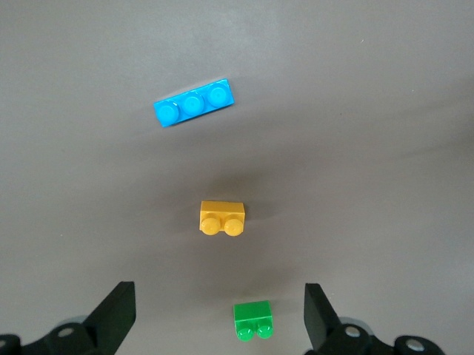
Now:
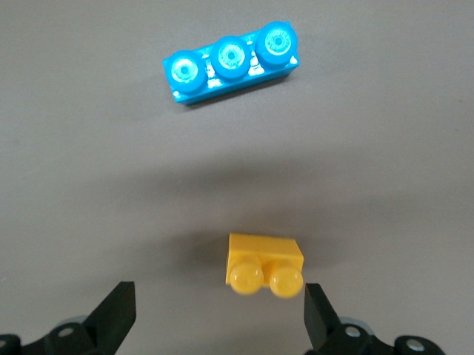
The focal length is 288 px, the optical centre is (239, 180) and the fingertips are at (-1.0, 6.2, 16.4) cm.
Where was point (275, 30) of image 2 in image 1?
[216, 89]
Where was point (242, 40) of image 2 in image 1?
[198, 95]
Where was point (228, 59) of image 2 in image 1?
[191, 105]
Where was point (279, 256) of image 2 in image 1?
[231, 213]
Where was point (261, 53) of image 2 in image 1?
[209, 101]
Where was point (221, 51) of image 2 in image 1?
[186, 102]
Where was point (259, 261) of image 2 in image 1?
[218, 216]
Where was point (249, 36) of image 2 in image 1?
[202, 93]
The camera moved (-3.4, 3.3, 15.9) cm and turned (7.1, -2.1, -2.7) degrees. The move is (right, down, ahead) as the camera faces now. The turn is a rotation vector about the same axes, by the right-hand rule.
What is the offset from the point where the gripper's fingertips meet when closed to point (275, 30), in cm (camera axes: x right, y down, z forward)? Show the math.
In image 1: (216, 89)
Lens distortion: small
Without the rotation = (216, 89) rotated by (-7.1, 2.1, 2.7) degrees = (230, 126)
Parallax in y = 126 - 30 = 96 px
Pixels from centre = 126 - 180 = -54 px
Depth = (focal length * move down - pixels from centre * move ahead) / parallax = (288 * 3.3 - (-54) * 15.9) / 96 = (950.4 - (-858.6)) / 96 = 1809 / 96 = 18.8 cm
Right of the camera ≈ 2.4 cm
Down from the camera ≈ -9.9 cm
From the fingertips = (right, down, depth) - fingertips = (2.4, -9.9, 18.8) - (-1.0, 6.2, 16.4) = (3.4, -16.1, 2.4) cm
Between the fingers? no
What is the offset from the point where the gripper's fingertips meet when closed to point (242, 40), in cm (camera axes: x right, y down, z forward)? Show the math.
In image 1: (198, 95)
Lens distortion: small
Without the rotation = (198, 95) rotated by (-7.1, 2.1, 2.7) degrees = (213, 131)
Parallax in y = 131 - 40 = 91 px
Pixels from centre = 131 - 180 = -49 px
Depth = (focal length * move down - pixels from centre * move ahead) / parallax = (288 * 3.3 - (-49) * 15.9) / 91 = (950.4 - (-779.1)) / 91 = 1729.5 / 91 = 19.0 cm
Right of the camera ≈ 0.2 cm
Down from the camera ≈ -9.4 cm
From the fingertips = (right, down, depth) - fingertips = (0.2, -9.4, 19.0) - (-1.0, 6.2, 16.4) = (1.2, -15.6, 2.6) cm
Between the fingers? no
